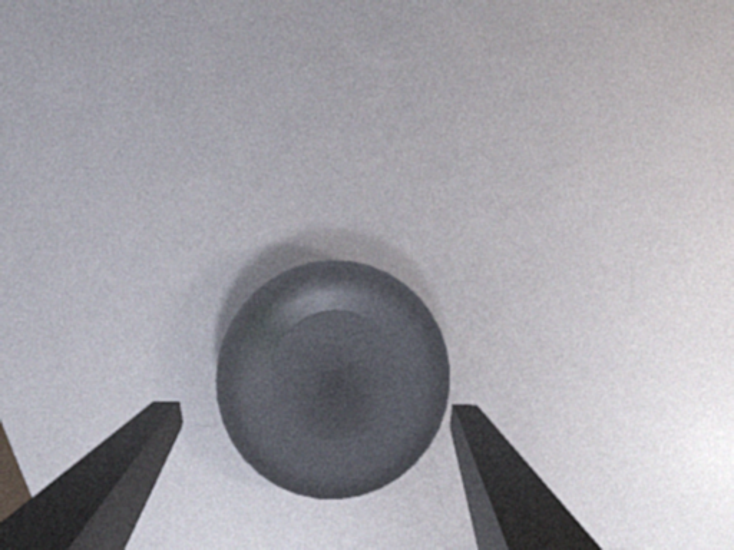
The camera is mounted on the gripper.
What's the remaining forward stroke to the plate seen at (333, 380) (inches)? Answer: 9.5 in
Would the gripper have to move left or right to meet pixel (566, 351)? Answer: right
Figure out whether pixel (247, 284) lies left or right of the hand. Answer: left
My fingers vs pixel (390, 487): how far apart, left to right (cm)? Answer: 3.7 cm to the right
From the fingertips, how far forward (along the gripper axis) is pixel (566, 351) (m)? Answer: 0.265 m
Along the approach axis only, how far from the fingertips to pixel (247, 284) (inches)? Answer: 11.4 in
